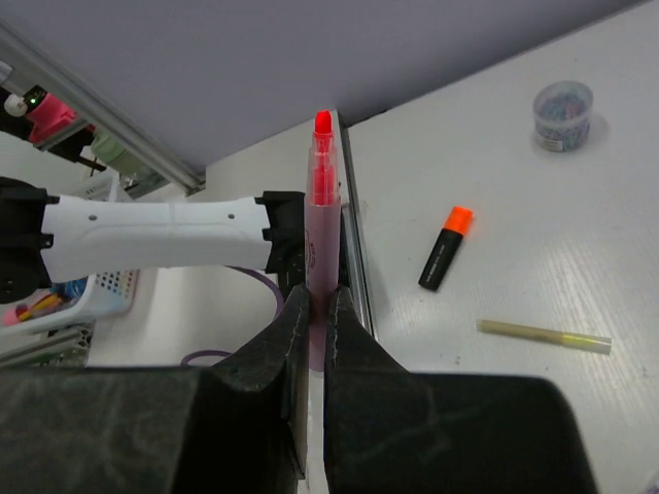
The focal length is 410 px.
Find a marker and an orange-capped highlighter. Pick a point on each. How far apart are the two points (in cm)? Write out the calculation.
Marker: at (323, 200), depth ≈ 11.8 cm
Orange-capped highlighter: at (456, 226), depth ≈ 47.1 cm
Gap across the image ≈ 14.3 cm
Depth gap = 47.1 − 11.8 = 35.3 cm
Straight-line distance = √(gap across the image² + depth gap²) = √(14.3² + 35.3²) = 38.1 cm
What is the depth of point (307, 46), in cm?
57.1
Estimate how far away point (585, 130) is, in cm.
44.8
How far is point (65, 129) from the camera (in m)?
1.057
